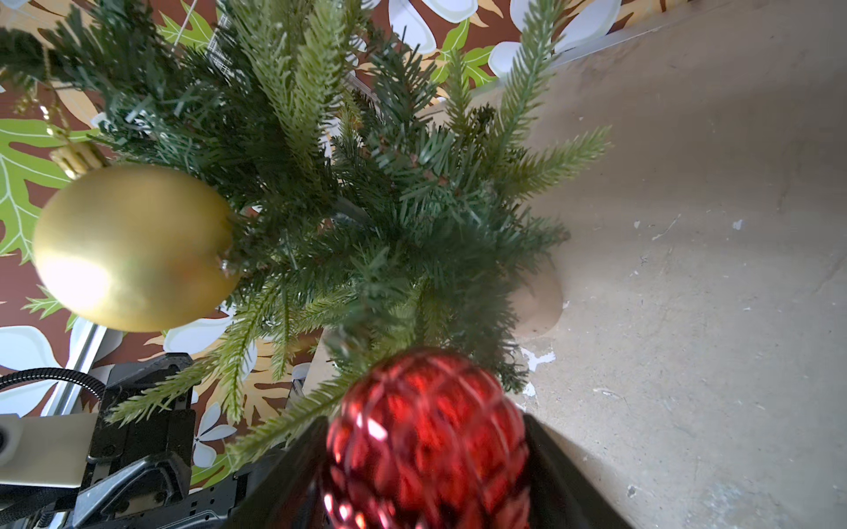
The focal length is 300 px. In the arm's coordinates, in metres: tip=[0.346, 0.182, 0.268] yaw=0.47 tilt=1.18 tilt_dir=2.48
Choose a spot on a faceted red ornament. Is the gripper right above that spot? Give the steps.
Faceted red ornament: pixel (428, 448)
Going straight down, the gripper lands at: (645, 446)
Gap right in the image ≈ 0.024 m, after correcting for the viewing angle (in raw pixels, the point is left of the landing spot)
Gap up in the image ≈ -0.004 m
Image right, in the arm's axes = (cos(yaw), sin(yaw)) = (cos(0.47), sin(0.47)) = (0.892, 0.453)
Image up, in the arm's axes = (-sin(yaw), cos(yaw)) = (-0.453, 0.892)
Move = gap right × image right + gap up × image up = 0.024 × (0.892, 0.453) + (-0.004) × (-0.453, 0.892) = (0.023, 0.007) m
Goal = tip + move = (0.346, 0.182) + (0.023, 0.007) = (0.369, 0.189) m
Distance to move = √(0.023² + 0.007²) = 0.024 m
Lined up (within 0.02 m)? 0.024 ≥ 0.02, so no
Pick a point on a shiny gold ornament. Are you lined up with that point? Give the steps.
Shiny gold ornament: pixel (133, 232)
Going straight down, the gripper lands at: (645, 446)
Gap right in the image ≈ -0.043 m
Gap up in the image ≈ 0.051 m
Image right, in the arm's axes = (cos(yaw), sin(yaw)) = (cos(0.47), sin(0.47)) = (0.892, 0.453)
Image up, in the arm's axes = (-sin(yaw), cos(yaw)) = (-0.453, 0.892)
Move = gap right × image right + gap up × image up = -0.043 × (0.892, 0.453) + 0.051 × (-0.453, 0.892) = (-0.061, 0.026) m
Goal = tip + move = (0.346, 0.182) + (-0.061, 0.026) = (0.285, 0.208) m
Distance to move = √((-0.061)² + 0.026²) = 0.066 m
Lined up (within 0.02 m)? 0.066 ≥ 0.02, so no
